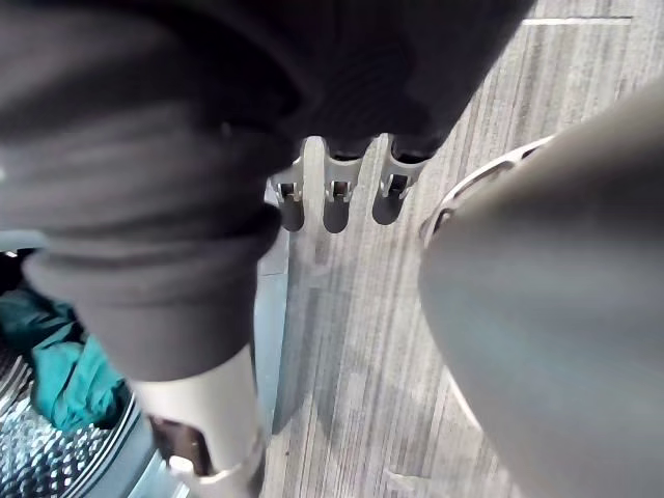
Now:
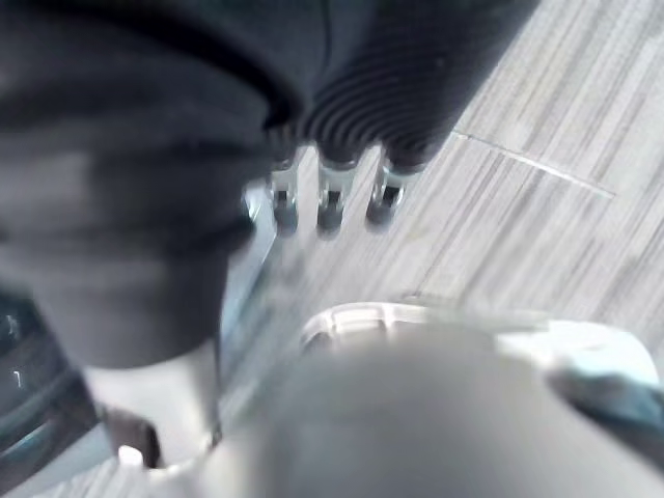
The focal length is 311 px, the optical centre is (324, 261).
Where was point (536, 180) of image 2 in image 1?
[539, 38]
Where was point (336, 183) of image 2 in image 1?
moved
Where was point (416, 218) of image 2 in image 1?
hidden
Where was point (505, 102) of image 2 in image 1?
out of view
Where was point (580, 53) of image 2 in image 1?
out of view
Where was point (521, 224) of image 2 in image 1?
[539, 94]
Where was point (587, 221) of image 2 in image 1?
[611, 60]
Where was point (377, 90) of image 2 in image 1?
on the gripper
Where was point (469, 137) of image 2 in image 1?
hidden
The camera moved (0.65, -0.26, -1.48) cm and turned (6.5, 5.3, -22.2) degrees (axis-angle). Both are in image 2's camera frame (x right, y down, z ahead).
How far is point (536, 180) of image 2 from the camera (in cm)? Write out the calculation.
In image 1: (539, 38)
Lens distortion: small
Corrected for the turn = (539, 38) rotated by (-6.5, -5.3, 22.2) degrees = (542, 177)
Disparity in x = 542 − 536 = 6 px, too small to triangulate
Estimated depth ≈ 55.4 cm
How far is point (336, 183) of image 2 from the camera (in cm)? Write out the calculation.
In image 1: it moved, so can't triangulate
Estimated depth ≈ 16.3 cm
